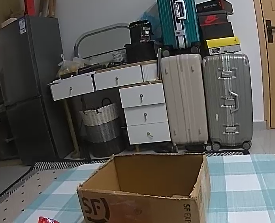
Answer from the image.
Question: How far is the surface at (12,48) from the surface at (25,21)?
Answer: 1 ft.

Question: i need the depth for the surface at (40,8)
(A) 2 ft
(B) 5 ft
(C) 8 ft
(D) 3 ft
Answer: (C) 8 ft

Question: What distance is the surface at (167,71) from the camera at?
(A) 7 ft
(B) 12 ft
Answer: (A) 7 ft

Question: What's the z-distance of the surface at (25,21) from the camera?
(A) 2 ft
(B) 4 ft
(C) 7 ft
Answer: (C) 7 ft

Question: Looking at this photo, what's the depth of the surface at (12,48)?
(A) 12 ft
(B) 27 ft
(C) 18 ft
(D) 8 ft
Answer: (D) 8 ft

